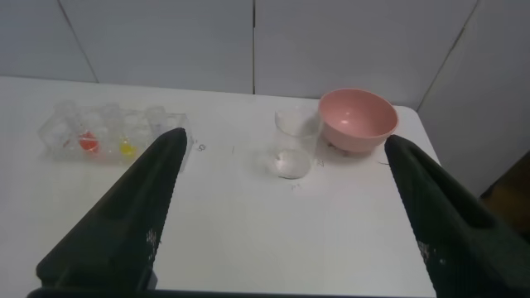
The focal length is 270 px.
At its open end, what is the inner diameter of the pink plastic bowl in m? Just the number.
0.141
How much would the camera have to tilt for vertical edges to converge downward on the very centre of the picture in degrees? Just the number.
43
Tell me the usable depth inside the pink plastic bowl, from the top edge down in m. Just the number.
0.062
